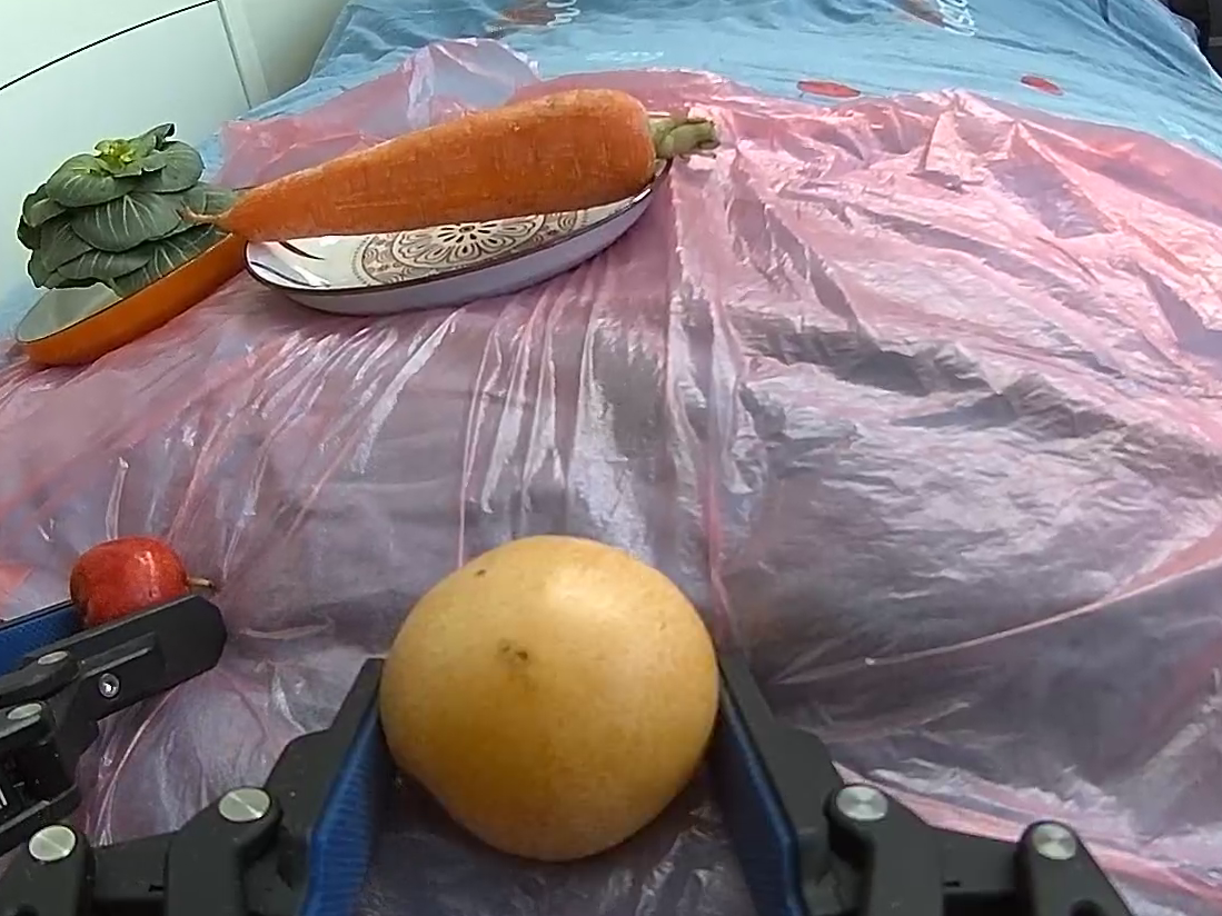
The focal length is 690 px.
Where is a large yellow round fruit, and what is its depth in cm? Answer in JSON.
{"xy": [549, 689], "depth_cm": 8.7}
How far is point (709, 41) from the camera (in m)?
0.54
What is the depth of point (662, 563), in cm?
12.5
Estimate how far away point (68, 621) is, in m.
0.14
